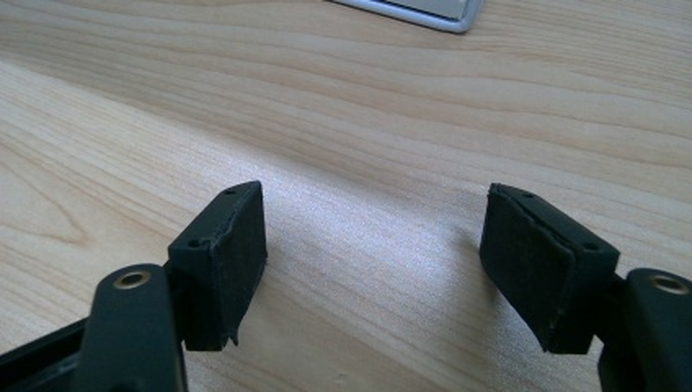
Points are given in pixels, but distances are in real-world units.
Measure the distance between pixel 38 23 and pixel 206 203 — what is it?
0.418 ft

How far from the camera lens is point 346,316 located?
0.099 metres

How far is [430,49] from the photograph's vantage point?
14.9 centimetres

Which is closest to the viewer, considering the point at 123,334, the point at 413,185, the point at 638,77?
the point at 123,334

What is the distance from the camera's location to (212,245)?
6.3 centimetres

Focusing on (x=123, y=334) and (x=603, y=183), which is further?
(x=603, y=183)

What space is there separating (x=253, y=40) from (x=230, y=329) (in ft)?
0.410

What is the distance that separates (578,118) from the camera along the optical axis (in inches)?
5.19

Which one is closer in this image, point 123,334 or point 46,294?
point 123,334

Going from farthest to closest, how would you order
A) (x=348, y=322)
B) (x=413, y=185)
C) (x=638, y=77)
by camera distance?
(x=638, y=77) → (x=413, y=185) → (x=348, y=322)

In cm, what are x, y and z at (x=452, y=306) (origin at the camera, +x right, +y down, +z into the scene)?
(3.0, 3.1, 10.0)

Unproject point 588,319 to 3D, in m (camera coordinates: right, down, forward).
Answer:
(0.045, 0.023, 0.066)

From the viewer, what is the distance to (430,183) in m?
0.118

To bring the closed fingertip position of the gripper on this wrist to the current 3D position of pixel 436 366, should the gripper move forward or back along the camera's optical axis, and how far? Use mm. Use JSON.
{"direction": "back", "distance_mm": 20}

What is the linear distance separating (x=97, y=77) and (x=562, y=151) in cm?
18.0

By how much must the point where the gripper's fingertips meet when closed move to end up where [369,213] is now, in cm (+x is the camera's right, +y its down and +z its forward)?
(-0.1, -0.1, 0.1)

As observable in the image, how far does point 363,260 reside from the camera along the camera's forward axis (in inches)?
4.17

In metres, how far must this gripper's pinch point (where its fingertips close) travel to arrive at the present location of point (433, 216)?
0.019

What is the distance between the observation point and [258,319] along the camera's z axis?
0.098 m

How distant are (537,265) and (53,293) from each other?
0.127 meters

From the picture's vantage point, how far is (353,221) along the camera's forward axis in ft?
0.367

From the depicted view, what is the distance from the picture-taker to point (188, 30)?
0.508ft

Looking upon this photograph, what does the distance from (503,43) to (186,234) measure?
5.84 inches

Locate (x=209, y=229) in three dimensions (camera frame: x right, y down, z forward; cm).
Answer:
(-2.6, 0.7, 6.8)

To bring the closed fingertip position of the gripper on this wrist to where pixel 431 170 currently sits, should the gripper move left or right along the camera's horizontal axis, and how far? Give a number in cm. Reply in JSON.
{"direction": "right", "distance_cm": 2.1}

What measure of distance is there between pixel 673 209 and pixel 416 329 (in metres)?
0.094

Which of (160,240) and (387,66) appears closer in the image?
(160,240)
